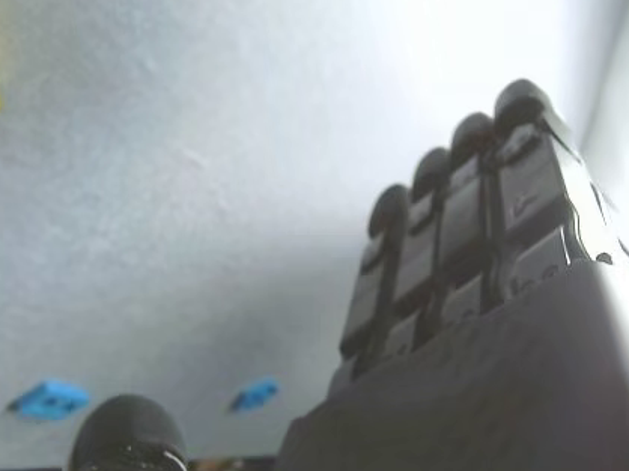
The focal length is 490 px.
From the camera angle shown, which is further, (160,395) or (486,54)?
(160,395)

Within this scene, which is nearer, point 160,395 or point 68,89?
point 68,89

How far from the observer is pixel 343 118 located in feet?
0.990

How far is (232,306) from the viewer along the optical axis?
39.3 centimetres

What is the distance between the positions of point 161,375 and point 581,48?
437mm

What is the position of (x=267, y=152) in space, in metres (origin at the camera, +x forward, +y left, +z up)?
(0.291, 0.026, 0.046)

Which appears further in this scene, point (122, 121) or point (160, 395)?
point (160, 395)

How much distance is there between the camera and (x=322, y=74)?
270mm

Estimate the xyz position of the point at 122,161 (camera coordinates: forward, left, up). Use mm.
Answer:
(247, 86, 33)

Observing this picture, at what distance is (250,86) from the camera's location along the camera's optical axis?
0.252 metres

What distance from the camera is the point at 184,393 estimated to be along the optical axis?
0.463 metres

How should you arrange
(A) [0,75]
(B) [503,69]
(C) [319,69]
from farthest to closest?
(B) [503,69] → (C) [319,69] → (A) [0,75]

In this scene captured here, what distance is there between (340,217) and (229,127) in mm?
138

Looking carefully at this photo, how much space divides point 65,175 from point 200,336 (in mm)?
198

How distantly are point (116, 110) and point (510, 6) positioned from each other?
242mm

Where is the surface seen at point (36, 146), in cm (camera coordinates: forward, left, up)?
(22.0, 10.9, 3.5)

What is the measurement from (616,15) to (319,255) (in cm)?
31.4

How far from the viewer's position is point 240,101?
256 millimetres

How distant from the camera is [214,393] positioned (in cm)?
50.1

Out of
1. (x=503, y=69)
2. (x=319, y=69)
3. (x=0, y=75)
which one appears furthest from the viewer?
(x=503, y=69)

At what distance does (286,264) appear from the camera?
1.278ft

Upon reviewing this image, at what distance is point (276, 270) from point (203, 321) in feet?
0.216

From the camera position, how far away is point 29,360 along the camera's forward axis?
0.316 m
